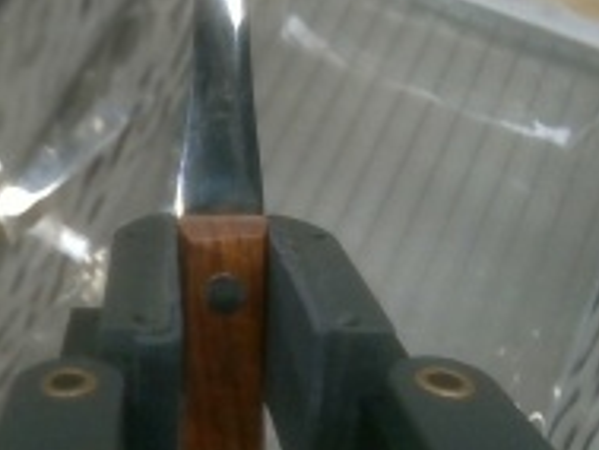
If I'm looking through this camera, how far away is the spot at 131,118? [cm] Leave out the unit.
20.2

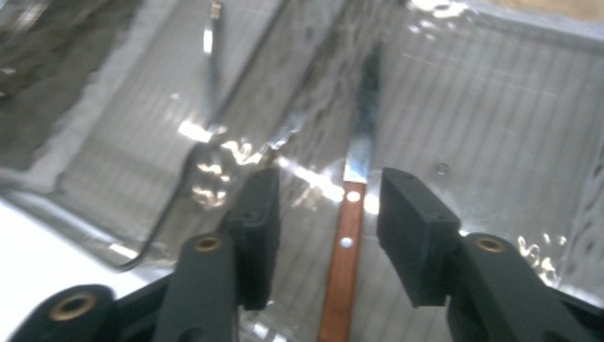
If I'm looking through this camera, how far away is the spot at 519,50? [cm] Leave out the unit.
20.7

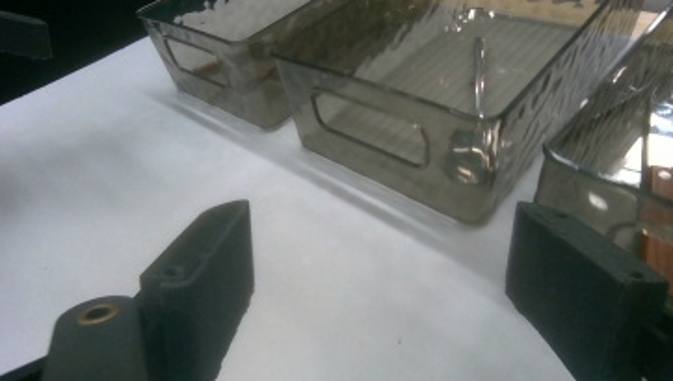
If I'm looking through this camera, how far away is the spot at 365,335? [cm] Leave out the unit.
19.7

